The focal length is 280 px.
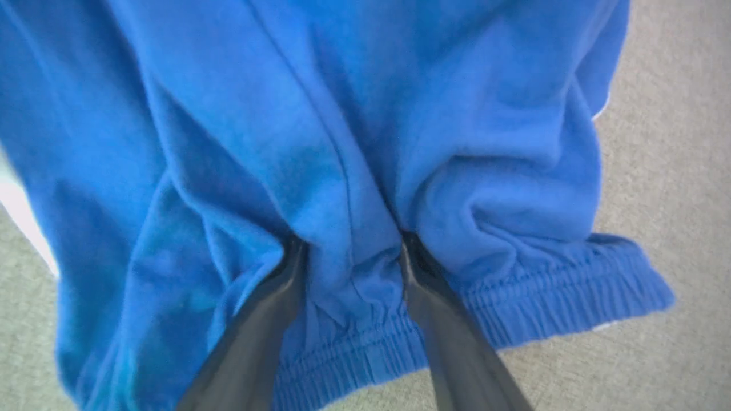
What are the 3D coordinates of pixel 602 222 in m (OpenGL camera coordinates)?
(0.112, -0.010, -0.127)

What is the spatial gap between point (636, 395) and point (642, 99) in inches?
6.01

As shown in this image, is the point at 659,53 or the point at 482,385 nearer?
the point at 482,385

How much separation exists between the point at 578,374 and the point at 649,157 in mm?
115

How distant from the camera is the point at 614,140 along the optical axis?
13.4 centimetres

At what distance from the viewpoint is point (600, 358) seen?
0.126m

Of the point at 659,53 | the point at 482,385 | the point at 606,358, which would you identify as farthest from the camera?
the point at 659,53

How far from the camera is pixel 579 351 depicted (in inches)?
4.89

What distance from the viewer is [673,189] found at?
13.9 cm

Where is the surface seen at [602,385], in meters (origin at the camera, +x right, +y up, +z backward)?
(0.114, -0.088, -0.127)

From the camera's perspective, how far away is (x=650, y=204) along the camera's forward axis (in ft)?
0.442

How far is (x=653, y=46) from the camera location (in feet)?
0.496

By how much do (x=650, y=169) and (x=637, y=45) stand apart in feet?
0.235

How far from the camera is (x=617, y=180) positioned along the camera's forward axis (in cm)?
13.2

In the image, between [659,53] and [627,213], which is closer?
[627,213]

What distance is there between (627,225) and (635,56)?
0.095 metres

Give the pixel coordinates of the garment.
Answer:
[343, 113]

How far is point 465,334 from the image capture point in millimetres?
64
